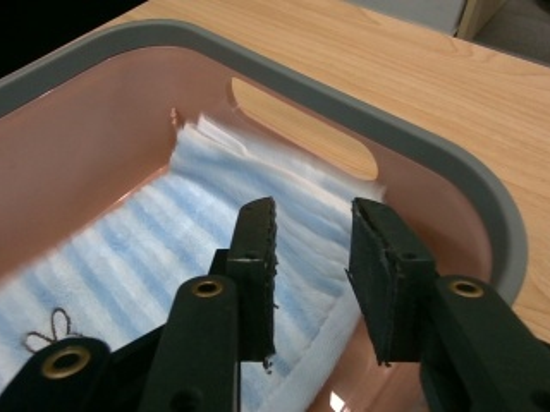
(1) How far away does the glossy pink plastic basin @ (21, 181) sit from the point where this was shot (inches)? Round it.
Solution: 7
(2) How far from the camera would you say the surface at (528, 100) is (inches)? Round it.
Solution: 10
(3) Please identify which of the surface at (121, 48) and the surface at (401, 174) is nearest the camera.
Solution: surface at (401, 174)
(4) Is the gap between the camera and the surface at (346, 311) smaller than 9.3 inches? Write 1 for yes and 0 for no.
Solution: 1
